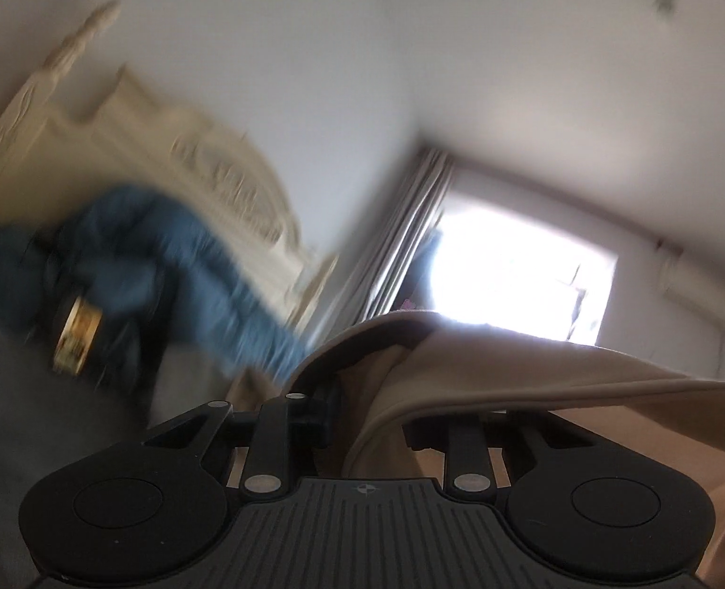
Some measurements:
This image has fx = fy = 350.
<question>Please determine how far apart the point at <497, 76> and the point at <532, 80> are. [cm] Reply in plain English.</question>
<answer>Estimated: 23 cm.</answer>
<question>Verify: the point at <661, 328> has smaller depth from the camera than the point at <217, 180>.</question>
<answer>no</answer>
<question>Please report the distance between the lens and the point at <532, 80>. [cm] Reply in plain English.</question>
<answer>Looks like 163 cm.</answer>
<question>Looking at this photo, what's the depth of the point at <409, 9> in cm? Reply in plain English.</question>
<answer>Somewhere near 159 cm.</answer>
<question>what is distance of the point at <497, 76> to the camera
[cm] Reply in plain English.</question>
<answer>Around 176 cm.</answer>
